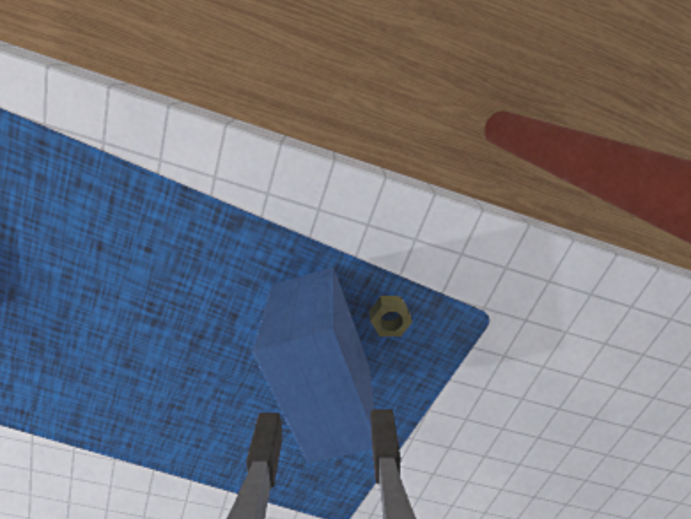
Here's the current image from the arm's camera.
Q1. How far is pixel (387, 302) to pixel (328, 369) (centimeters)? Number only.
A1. 8

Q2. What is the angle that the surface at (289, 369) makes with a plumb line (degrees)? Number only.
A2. 90

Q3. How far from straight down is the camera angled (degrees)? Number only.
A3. 24

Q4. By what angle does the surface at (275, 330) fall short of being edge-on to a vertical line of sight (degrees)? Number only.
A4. 0

